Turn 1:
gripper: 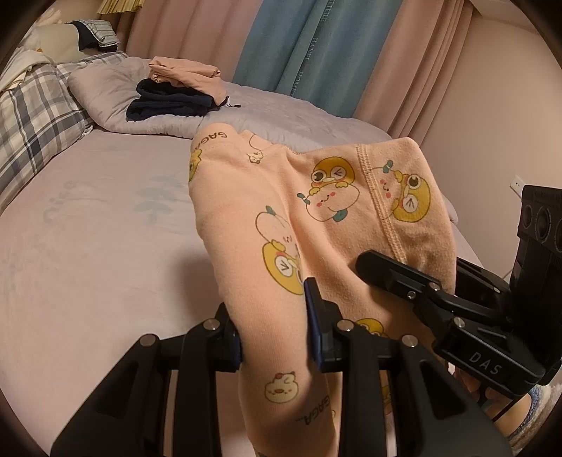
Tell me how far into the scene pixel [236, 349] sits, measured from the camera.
6.1 centimeters.
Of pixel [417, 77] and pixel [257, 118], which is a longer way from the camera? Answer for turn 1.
Pixel [417, 77].
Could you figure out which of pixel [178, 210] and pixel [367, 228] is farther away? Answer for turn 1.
Pixel [178, 210].
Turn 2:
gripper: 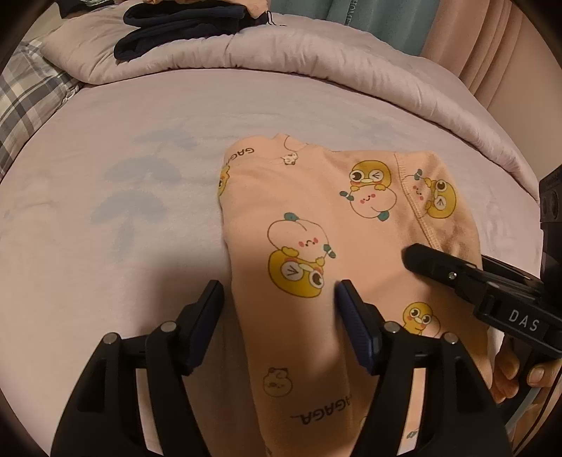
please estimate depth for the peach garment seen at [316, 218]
9.7 centimeters.
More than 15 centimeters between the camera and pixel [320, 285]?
No.
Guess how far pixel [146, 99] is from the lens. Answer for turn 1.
32.5 centimeters.
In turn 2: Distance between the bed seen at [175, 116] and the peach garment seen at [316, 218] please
14.9 centimeters.
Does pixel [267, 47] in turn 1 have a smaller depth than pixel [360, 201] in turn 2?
No.
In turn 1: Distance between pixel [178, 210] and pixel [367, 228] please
23.0 centimeters.
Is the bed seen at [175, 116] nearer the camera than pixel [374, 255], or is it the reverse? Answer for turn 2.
Pixel [374, 255].
